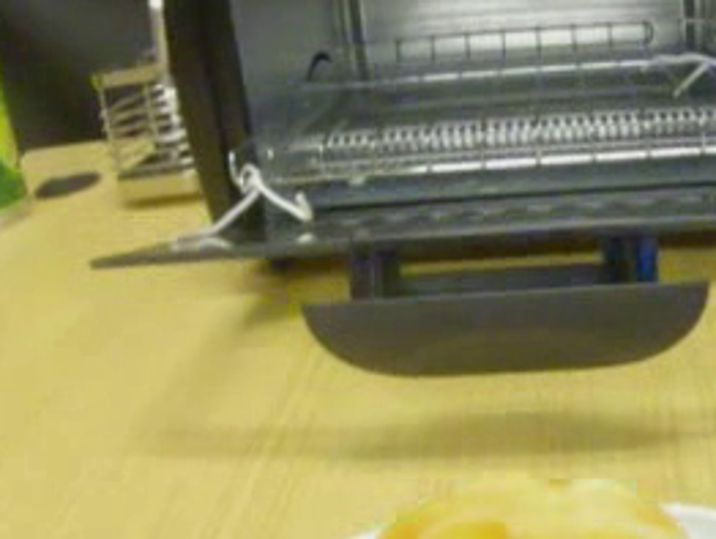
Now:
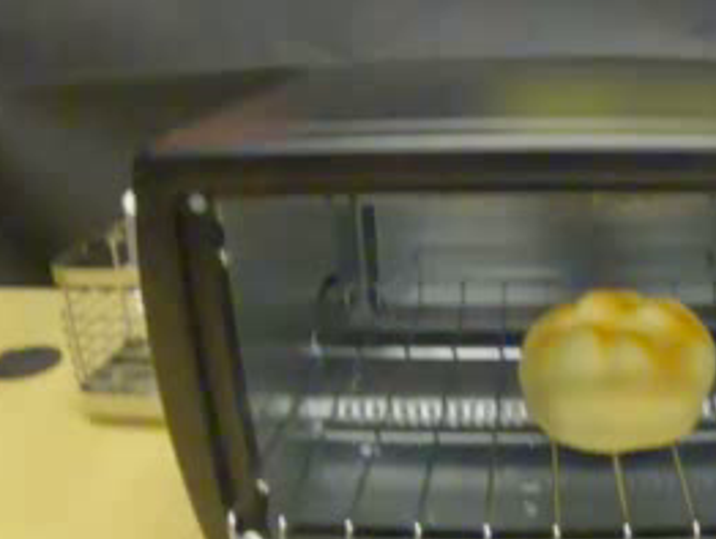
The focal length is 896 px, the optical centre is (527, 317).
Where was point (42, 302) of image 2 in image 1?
[87, 149]
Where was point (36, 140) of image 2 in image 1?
[74, 15]
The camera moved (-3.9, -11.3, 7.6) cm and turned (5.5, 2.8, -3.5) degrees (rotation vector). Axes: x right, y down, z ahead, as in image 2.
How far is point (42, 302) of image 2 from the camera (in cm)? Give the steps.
Same point in image 1: (87, 149)
Lens distortion: too large to triangulate
Estimated depth ≈ 65.6 cm
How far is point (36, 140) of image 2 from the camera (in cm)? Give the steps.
Same point in image 1: (74, 15)
Lens distortion: too large to triangulate
Estimated depth ≈ 65.9 cm
